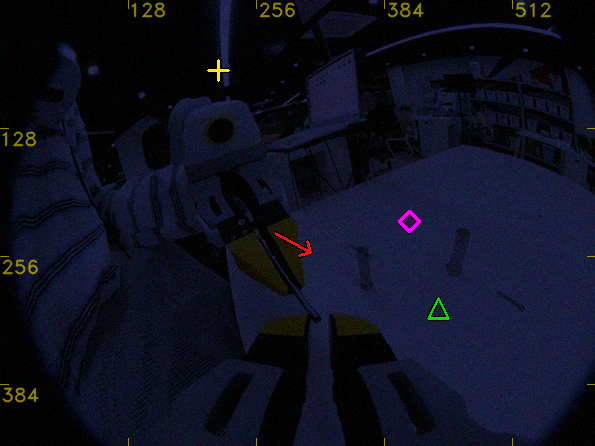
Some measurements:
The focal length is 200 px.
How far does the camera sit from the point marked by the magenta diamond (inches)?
It's roughly 13.5in from the lens.
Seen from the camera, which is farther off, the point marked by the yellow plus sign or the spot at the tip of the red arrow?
The point marked by the yellow plus sign lies farther out.
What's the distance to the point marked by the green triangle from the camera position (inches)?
About 7.1in from the camera.
